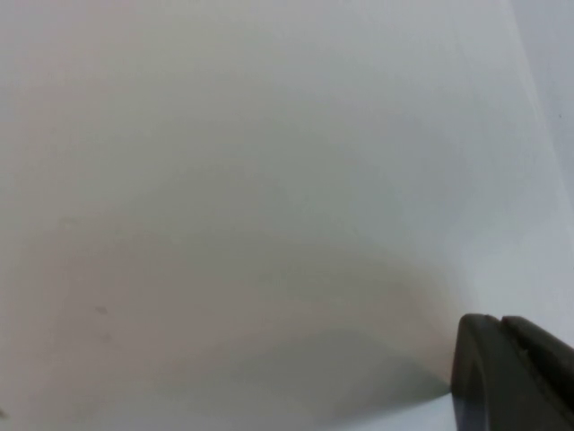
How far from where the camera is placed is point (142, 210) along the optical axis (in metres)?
0.135

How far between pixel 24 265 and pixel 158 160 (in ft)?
0.128

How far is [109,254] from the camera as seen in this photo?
131 mm

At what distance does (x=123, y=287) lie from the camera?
0.130 m

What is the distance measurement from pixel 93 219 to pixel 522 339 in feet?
0.317

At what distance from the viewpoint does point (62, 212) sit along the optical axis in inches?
4.99

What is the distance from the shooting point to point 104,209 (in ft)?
0.432

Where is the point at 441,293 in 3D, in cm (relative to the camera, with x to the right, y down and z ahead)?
(4.9, 2.2, 16.8)

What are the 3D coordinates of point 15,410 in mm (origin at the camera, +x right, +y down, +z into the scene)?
(-55, 39, 112)

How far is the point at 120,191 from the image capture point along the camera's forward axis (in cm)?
13.3

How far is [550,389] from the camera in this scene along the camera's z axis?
0.274ft

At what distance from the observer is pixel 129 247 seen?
132 millimetres

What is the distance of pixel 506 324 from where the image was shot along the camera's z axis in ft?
0.352

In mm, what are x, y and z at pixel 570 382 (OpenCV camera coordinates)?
(45, 25, 85)
